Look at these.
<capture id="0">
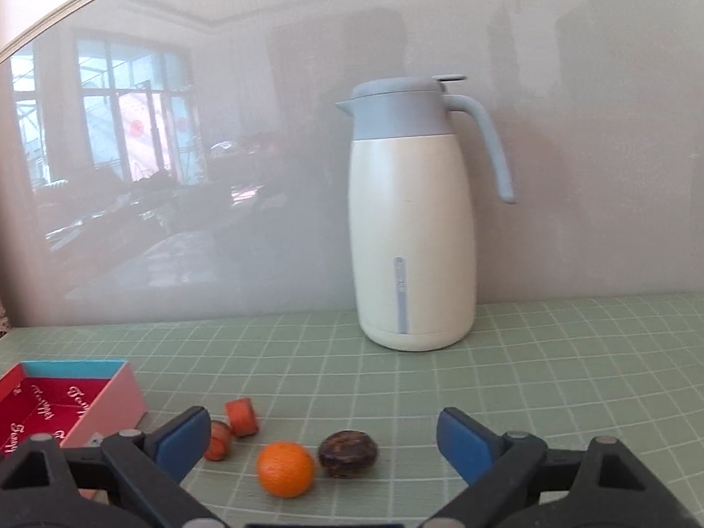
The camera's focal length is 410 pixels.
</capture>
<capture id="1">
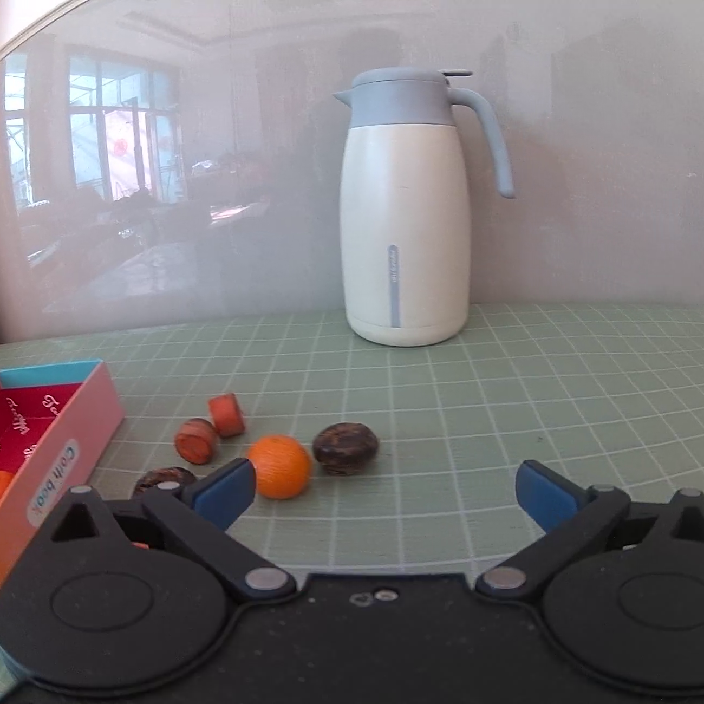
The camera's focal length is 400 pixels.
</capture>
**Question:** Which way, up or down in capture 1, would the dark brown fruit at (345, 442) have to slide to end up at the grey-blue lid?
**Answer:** up

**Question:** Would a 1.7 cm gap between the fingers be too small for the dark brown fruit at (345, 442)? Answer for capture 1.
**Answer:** yep

